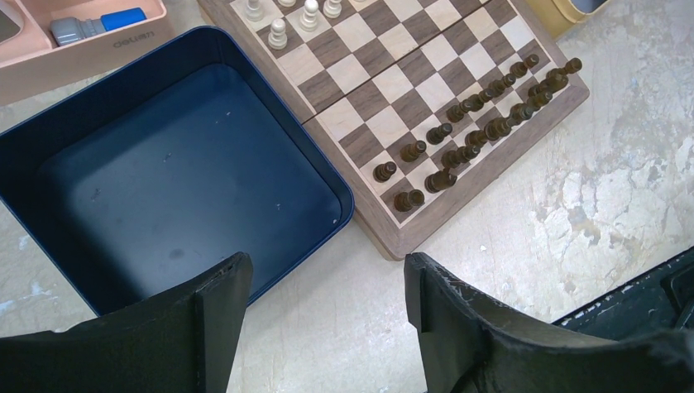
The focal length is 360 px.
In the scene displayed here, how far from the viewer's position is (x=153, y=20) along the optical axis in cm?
27.3

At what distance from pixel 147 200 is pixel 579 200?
0.426m

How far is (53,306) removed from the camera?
263mm

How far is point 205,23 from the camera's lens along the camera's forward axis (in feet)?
1.057

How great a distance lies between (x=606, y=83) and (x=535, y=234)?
21.4 cm

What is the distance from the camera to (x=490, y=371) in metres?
0.067

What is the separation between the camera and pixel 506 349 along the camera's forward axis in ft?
0.199

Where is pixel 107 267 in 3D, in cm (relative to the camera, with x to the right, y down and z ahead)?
(-18.5, 5.5, 27.4)

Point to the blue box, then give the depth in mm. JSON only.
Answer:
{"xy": [160, 180], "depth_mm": 292}

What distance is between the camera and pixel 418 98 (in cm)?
32.9

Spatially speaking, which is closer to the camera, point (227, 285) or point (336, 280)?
point (227, 285)

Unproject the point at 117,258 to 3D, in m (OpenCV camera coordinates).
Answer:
(-0.179, 0.048, 0.277)

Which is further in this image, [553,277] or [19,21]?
[553,277]

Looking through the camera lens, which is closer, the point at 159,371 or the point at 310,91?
the point at 159,371

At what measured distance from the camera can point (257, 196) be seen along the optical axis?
12.07 inches

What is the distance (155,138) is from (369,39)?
0.678 ft

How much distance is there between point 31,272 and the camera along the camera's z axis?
264 mm

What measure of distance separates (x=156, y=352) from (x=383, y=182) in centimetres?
24.9
